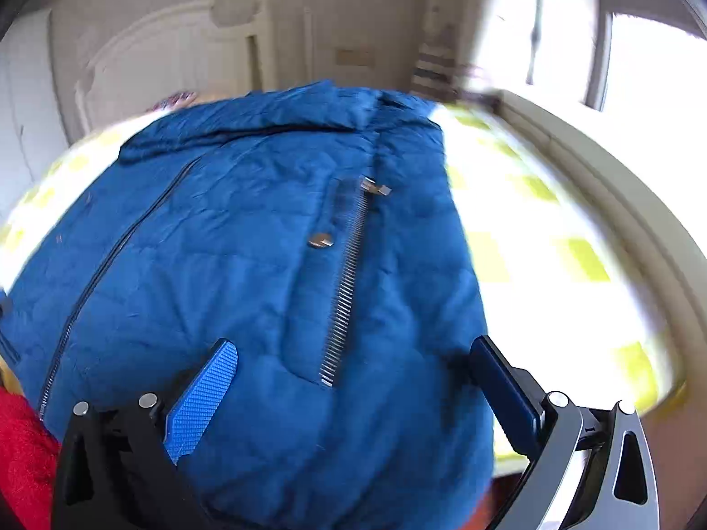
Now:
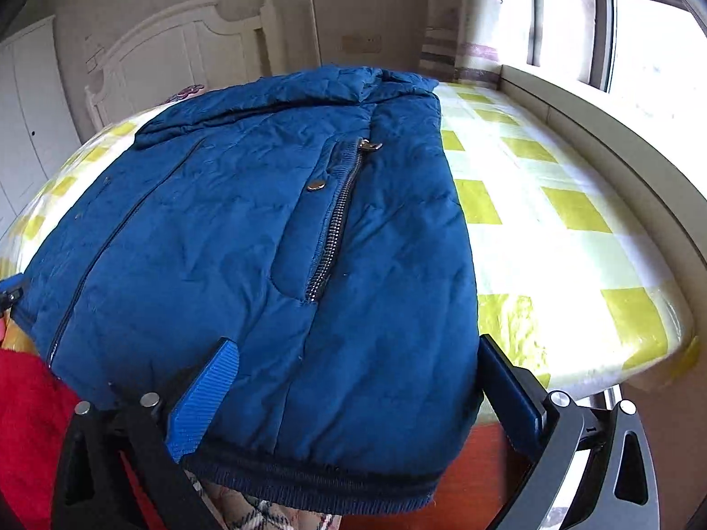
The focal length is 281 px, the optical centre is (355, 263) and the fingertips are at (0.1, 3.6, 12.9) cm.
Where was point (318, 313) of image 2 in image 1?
[336, 401]
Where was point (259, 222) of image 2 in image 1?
[259, 284]
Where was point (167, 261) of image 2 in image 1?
[160, 326]
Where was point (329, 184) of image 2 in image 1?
[335, 239]
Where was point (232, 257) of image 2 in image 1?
[234, 329]
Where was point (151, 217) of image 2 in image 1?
[137, 262]
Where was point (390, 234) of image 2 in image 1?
[406, 311]
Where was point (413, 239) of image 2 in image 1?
[431, 322]
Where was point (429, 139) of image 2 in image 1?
[438, 185]
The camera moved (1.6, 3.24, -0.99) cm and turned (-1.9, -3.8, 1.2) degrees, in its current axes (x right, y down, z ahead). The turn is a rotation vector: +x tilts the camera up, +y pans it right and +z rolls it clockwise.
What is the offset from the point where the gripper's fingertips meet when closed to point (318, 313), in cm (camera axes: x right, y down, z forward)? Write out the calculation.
Same point in image 1: (336, 401)
Lens distortion: too large to triangulate
Estimated depth ~ 11.9 cm
Right of the camera = (x - centre x) * depth / focal length = (318 - 355) * 11.9 / 281 = -1.6 cm
Down from the camera = (y - centre y) * depth / focal length = (313 - 263) * 11.9 / 281 = 2.1 cm
Offset = (right, down, depth) - fingertips = (-1.6, 2.1, 11.9) - (0.1, 3.6, 12.9) = (-1.7, -1.5, -1.0) cm
Is that point where the fingertips would close? maybe
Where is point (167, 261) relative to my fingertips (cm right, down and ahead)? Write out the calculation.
Same point in image 1: (160, 326)
Lens distortion: too large to triangulate
Estimated depth ~ 14.2 cm
Right of the camera ~ -11.4 cm
Down from the camera ~ -0.1 cm
Offset = (right, down, depth) - fingertips = (-11.4, -0.1, 14.2) - (0.1, 3.6, 12.9) = (-11.5, -3.7, 1.3) cm
Is that point where the fingertips would close? no
